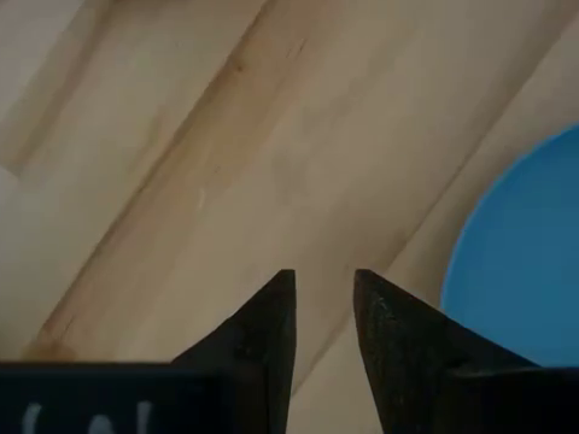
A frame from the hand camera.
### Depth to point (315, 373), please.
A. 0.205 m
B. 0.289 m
A. 0.205 m

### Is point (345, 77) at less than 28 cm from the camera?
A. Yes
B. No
A. Yes

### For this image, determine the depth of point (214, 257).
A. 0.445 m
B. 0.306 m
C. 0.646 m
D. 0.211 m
D. 0.211 m

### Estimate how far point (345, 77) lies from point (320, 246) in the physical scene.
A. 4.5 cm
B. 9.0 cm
B. 9.0 cm

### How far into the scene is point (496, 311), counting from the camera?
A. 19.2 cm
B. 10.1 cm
A. 19.2 cm

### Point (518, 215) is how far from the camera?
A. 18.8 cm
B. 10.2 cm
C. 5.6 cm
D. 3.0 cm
A. 18.8 cm

